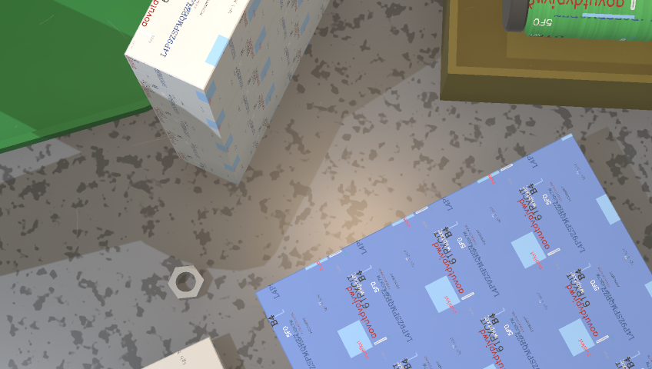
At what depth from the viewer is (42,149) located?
1.022 metres

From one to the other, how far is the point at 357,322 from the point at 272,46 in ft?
0.727

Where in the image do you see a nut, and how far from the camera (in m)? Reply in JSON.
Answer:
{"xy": [175, 280], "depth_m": 0.984}

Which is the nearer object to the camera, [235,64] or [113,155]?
[235,64]

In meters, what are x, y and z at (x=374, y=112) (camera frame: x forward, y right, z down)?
(1.027, 0.041, -0.061)

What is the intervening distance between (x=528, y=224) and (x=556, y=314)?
0.241ft

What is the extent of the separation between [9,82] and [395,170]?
1.103 feet

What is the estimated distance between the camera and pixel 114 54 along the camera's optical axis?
3.400 feet

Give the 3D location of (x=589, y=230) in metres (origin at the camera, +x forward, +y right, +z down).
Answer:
(0.949, 0.206, 0.036)

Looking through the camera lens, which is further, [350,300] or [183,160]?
[183,160]

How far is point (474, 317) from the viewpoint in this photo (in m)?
0.935

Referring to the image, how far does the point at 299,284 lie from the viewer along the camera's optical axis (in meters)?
0.942

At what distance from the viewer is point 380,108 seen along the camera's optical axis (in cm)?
102.8

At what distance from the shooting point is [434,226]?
951 mm

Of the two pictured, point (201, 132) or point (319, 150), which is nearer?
point (201, 132)

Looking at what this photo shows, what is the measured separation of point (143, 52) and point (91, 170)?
289 millimetres

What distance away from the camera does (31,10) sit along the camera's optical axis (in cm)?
104.5

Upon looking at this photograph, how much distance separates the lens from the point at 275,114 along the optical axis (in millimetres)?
1027
